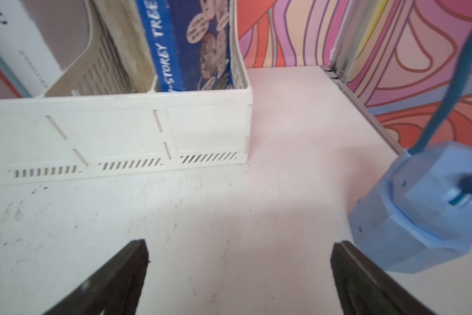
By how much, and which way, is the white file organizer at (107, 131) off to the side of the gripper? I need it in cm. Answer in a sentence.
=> Seen from the wrist camera, the white file organizer at (107, 131) is offset from the fingertips by 12.5 centimetres left.
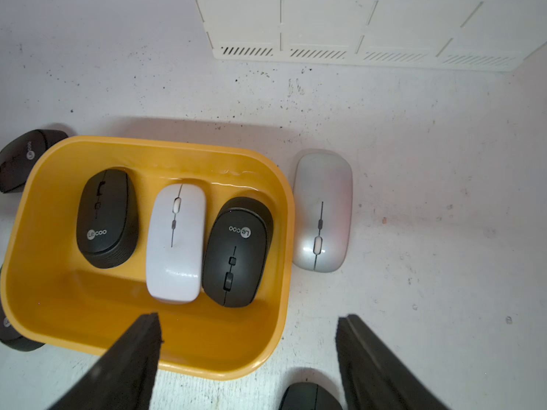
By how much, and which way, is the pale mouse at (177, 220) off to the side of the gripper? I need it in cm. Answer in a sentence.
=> Seen from the wrist camera, the pale mouse at (177, 220) is offset from the fingertips by 7.6 centimetres left.
